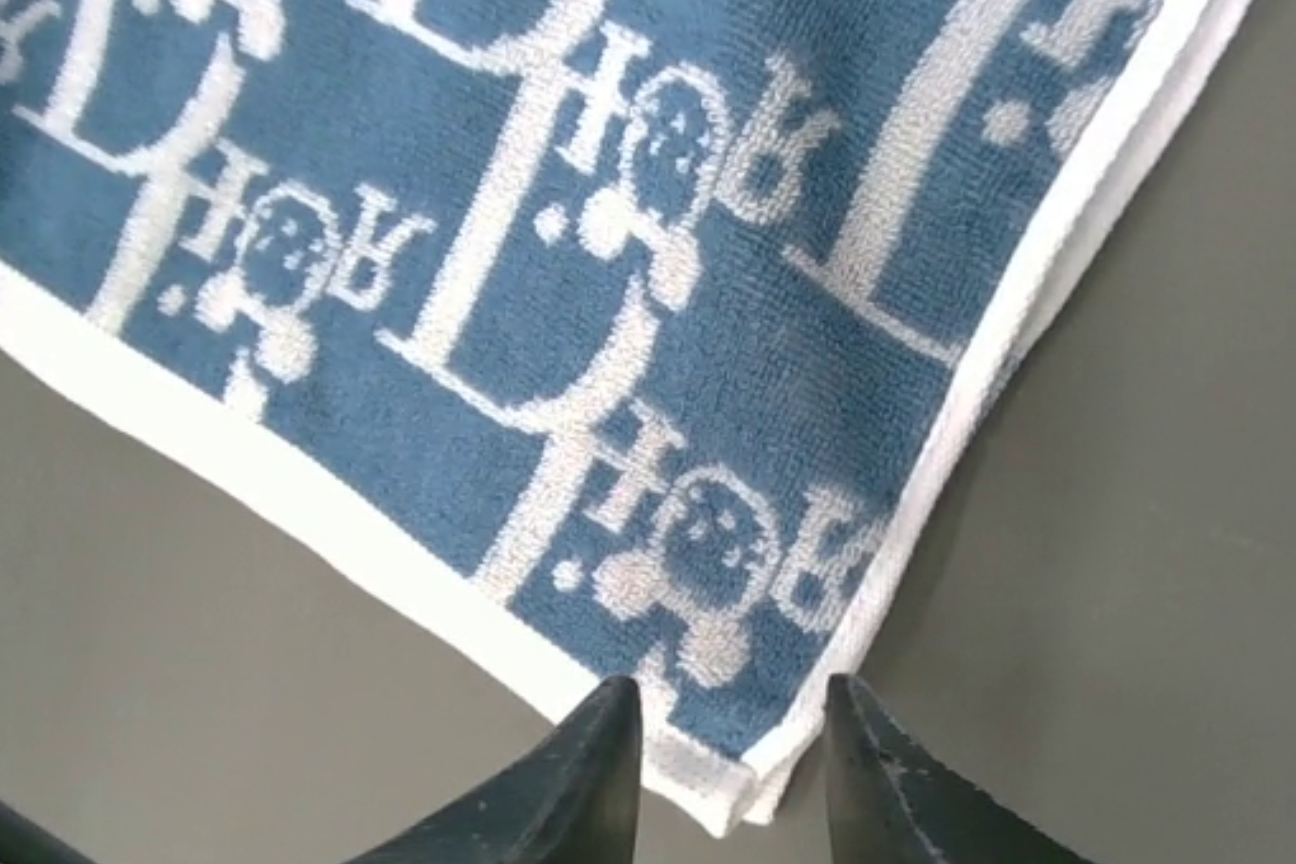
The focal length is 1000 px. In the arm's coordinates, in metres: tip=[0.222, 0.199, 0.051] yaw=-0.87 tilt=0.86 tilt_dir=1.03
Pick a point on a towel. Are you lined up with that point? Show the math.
Towel: at (595, 288)
Where the gripper would land, going straight down: (797, 662)
Offset right in the picture ≈ -0.041 m
Offset up in the picture ≈ 0.068 m
Picture right, in the arm's axes = (cos(yaw), sin(yaw)) = (cos(-0.87), sin(-0.87)) = (0.645, -0.764)
Picture up, in the arm's axes = (-sin(yaw), cos(yaw)) = (0.764, 0.645)
Move = offset right × picture right + offset up × picture up = -0.041 × (0.645, -0.764) + 0.068 × (0.764, 0.645) = (0.026, 0.075) m
Target = tip + move = (0.222, 0.199) + (0.026, 0.075) = (0.248, 0.274) m
Distance to move = √(0.026² + 0.075²) = 0.079 m
Lined up (within 0.02 m)? 0.079 ≥ 0.02, so no
